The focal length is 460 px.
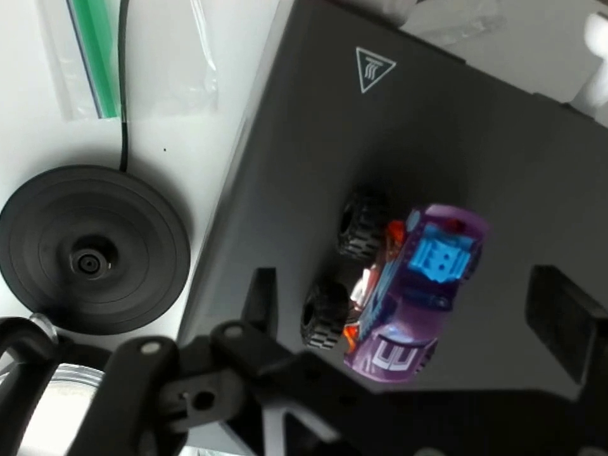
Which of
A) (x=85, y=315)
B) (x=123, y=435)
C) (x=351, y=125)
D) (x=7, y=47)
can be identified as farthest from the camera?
(x=85, y=315)

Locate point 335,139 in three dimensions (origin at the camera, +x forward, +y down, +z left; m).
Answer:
(0.181, -0.035, -0.013)

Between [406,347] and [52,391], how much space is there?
13.82 inches

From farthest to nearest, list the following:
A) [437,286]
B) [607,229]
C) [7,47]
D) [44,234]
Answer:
[44,234] → [7,47] → [607,229] → [437,286]

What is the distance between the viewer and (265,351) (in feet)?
0.344

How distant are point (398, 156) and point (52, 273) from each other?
308mm

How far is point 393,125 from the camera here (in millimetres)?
181

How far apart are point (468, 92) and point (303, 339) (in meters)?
0.122

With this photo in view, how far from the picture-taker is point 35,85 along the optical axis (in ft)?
1.119

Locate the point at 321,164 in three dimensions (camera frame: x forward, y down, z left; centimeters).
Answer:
(18.4, -2.5, -0.7)

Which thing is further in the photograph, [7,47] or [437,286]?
[7,47]

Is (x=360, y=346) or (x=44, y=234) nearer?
(x=360, y=346)

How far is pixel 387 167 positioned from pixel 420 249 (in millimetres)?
49

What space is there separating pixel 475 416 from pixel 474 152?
0.126 metres

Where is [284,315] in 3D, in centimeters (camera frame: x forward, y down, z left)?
(20.3, 3.8, 0.9)

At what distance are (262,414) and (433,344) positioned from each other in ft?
0.276

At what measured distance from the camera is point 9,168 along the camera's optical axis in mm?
356

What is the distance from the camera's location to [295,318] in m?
0.204

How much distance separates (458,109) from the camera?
18.2 cm

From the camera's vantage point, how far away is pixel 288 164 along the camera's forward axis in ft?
0.599

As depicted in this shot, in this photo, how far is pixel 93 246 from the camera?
0.366 meters

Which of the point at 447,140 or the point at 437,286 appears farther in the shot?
the point at 447,140

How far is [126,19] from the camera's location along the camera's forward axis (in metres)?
0.338
